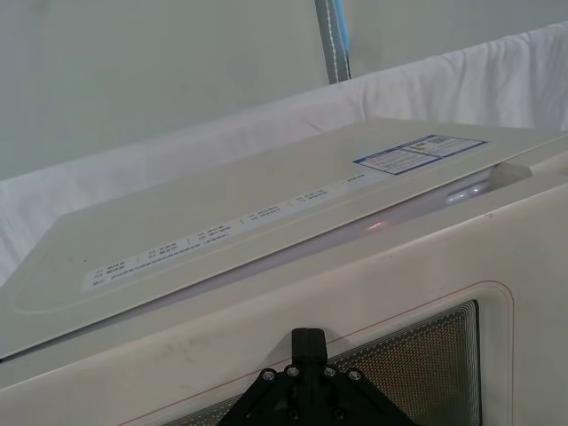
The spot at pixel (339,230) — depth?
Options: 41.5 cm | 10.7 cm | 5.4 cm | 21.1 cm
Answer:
21.1 cm
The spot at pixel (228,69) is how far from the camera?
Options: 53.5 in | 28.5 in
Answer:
28.5 in
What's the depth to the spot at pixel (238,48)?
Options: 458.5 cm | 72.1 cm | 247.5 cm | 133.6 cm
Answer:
72.1 cm
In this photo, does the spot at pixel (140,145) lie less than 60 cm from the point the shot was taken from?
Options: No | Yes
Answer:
Yes
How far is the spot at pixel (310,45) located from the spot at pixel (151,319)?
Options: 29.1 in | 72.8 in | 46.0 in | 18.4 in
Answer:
29.1 in
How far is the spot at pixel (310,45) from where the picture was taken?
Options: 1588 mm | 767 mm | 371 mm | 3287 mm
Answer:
767 mm
